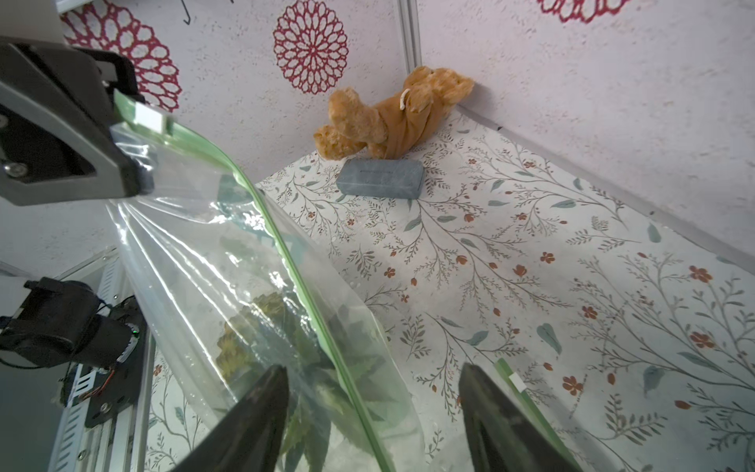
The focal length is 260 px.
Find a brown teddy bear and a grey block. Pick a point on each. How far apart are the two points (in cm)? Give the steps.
Brown teddy bear: pixel (394, 125), depth ≈ 47.8 cm
Grey block: pixel (371, 177), depth ≈ 49.0 cm
Difference across the image ≈ 9.7 cm
Depth difference = 49.0 - 47.8 = 1.2 cm
Total distance = √(difference across the image² + depth difference²) = √(9.7² + 1.2²) = 9.8 cm
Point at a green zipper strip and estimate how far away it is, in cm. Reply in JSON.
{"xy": [182, 138], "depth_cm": 11.2}
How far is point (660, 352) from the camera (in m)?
0.269
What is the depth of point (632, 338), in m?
0.281
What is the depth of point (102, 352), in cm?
38.8
